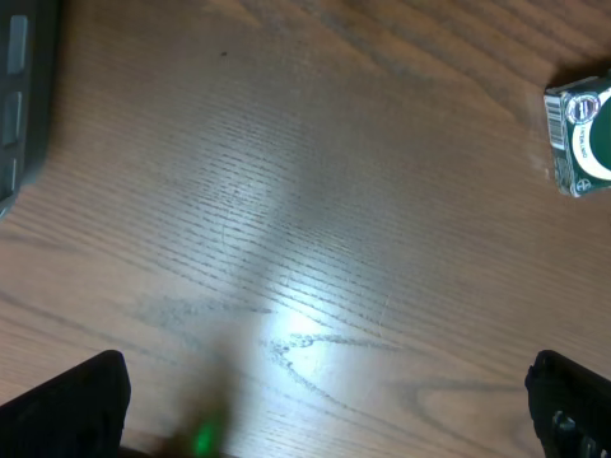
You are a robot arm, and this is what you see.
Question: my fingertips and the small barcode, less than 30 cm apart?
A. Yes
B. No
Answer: A

